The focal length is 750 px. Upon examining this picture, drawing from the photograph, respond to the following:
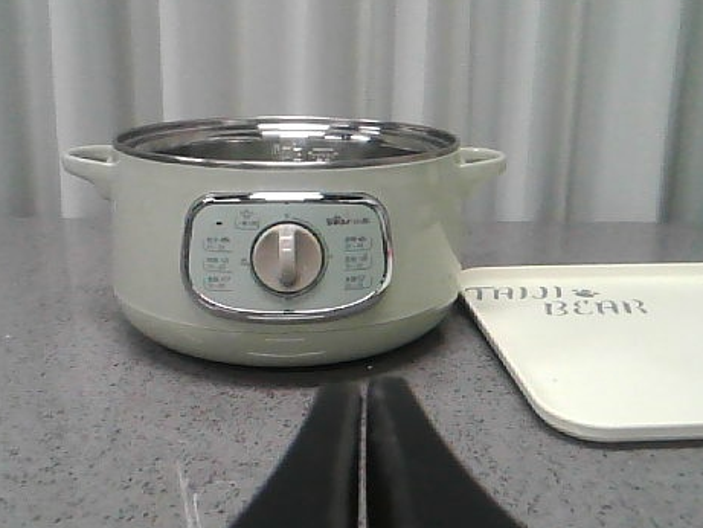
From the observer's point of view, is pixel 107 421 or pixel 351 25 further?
pixel 351 25

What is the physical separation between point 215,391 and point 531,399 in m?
0.181

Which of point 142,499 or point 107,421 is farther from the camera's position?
point 107,421

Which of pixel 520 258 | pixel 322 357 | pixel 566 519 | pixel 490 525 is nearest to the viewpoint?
pixel 490 525

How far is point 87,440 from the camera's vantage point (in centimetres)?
39.5

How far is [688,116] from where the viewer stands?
2.830 ft

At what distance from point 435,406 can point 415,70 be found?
1.613 ft

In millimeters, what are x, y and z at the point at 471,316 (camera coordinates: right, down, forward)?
(90, 39, 562)

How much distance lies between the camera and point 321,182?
419 millimetres

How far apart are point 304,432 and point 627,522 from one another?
0.920ft

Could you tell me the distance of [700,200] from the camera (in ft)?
2.924

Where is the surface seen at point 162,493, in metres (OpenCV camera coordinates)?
(-0.087, 0.105, 0.352)

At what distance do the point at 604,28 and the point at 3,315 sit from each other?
26.67 inches

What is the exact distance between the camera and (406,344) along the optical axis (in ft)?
1.682

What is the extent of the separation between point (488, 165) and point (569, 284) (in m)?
0.165

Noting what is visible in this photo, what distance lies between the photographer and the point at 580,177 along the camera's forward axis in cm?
88.7

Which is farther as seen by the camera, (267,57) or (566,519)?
(267,57)

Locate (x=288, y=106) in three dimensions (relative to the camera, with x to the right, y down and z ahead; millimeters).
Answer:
(-70, -177, 840)

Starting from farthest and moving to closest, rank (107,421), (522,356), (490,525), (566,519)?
1. (522,356)
2. (107,421)
3. (566,519)
4. (490,525)

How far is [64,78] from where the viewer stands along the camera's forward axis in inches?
32.09

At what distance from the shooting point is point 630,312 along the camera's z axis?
1.851ft

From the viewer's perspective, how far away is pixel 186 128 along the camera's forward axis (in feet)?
1.944

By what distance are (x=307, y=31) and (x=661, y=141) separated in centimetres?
41.2
